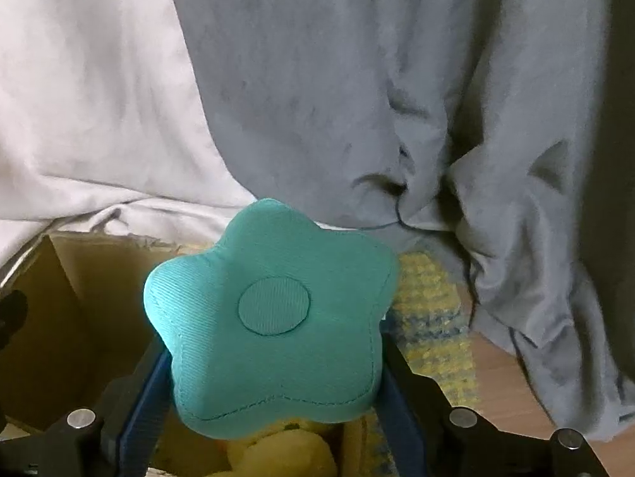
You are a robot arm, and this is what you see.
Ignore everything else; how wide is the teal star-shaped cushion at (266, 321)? The teal star-shaped cushion at (266, 321) is approximately 6.7 centimeters in width.
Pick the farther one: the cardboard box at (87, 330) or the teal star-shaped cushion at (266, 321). When the cardboard box at (87, 330) and the teal star-shaped cushion at (266, 321) are compared by camera distance, the farther is the cardboard box.
